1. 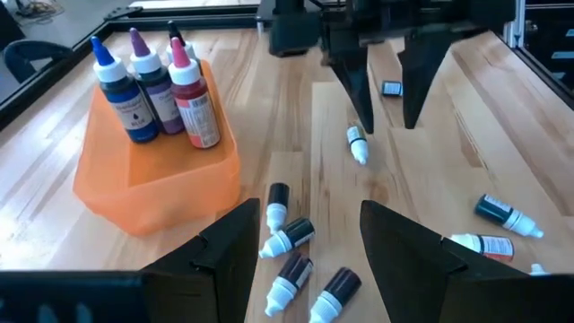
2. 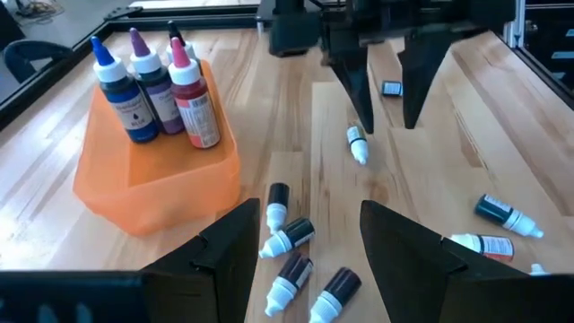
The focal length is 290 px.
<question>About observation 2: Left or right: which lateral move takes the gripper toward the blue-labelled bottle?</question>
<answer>Left</answer>
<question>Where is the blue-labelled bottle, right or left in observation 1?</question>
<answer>Left</answer>
